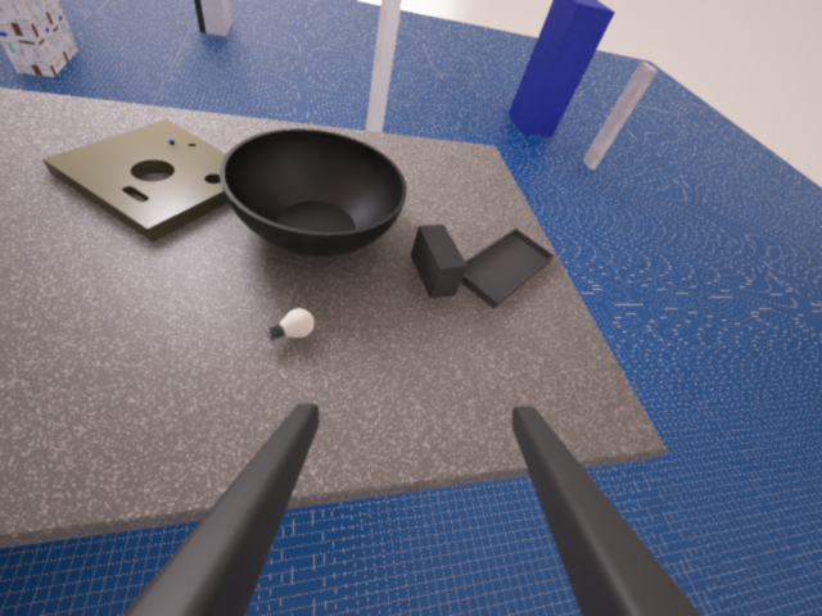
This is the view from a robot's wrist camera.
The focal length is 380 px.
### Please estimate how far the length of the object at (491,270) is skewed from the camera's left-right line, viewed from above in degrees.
46°

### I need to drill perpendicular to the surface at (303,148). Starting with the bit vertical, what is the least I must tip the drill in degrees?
71°

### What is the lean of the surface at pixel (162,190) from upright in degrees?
90°

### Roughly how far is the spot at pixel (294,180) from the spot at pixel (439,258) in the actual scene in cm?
23 cm

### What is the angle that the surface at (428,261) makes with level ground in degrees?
89°

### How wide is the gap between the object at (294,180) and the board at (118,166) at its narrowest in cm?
2 cm

